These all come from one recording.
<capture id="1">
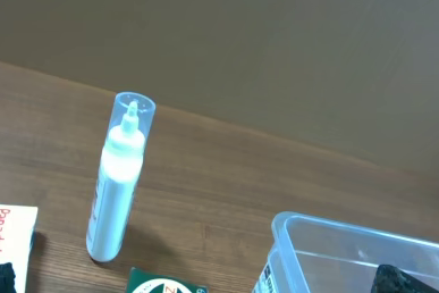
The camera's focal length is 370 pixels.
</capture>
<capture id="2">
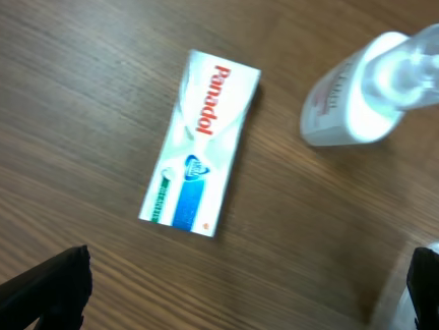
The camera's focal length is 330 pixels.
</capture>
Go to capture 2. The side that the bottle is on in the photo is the right.
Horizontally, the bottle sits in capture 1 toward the left.
